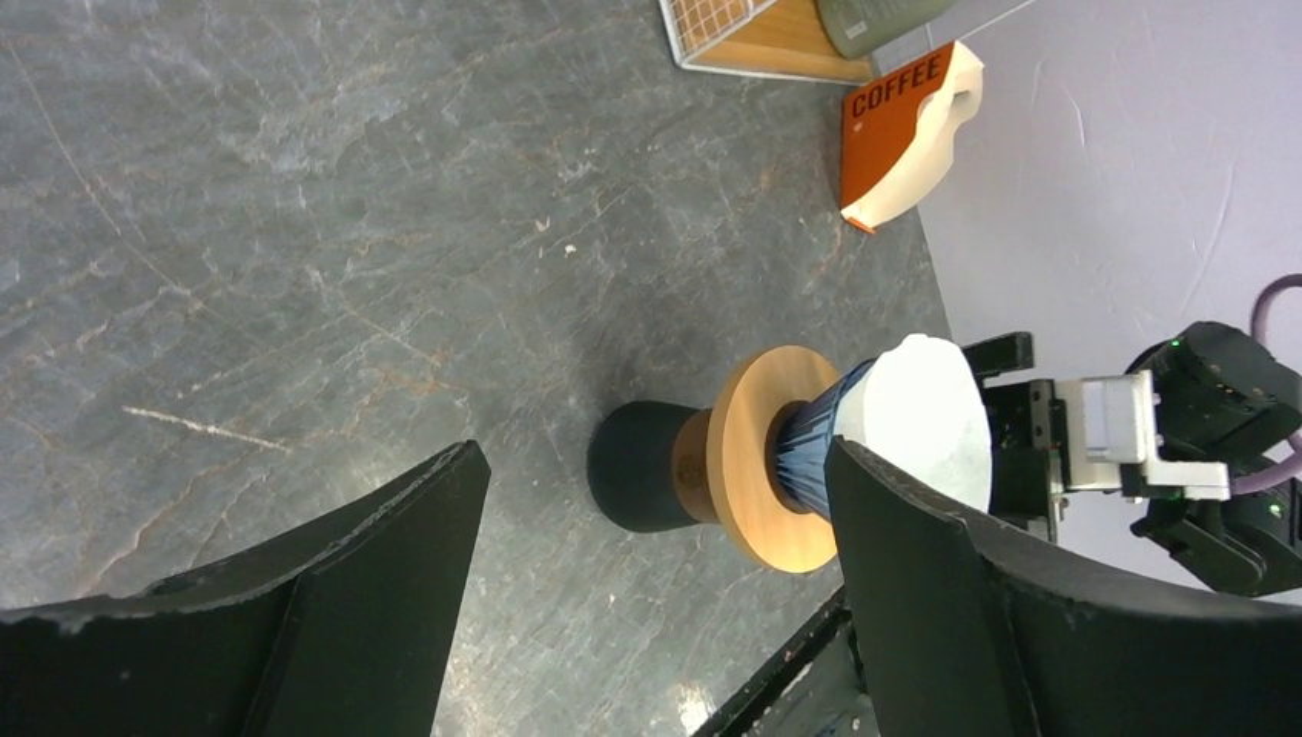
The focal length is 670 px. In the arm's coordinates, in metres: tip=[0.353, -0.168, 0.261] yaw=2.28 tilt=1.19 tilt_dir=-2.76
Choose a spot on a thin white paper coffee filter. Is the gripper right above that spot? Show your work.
Thin white paper coffee filter: pixel (911, 413)
Spot straight below the gripper: (347, 477)
Gap right in the picture ≈ 0.175 m
Gap up in the picture ≈ 0.027 m
Picture right, in the arm's axes = (cos(yaw), sin(yaw)) = (cos(2.28), sin(2.28)) = (-0.651, 0.759)
Picture up, in the arm's axes = (-sin(yaw), cos(yaw)) = (-0.759, -0.651)
Move = gap right × picture right + gap up × picture up = 0.175 × (-0.651, 0.759) + 0.027 × (-0.759, -0.651) = (-0.134, 0.115) m
Goal = tip + move = (0.353, -0.168) + (-0.134, 0.115) = (0.219, -0.053) m
Length of the move = √((-0.134)² + 0.115²) = 0.177 m
Lined up (within 0.02 m)? 0.177 ≥ 0.02, so no
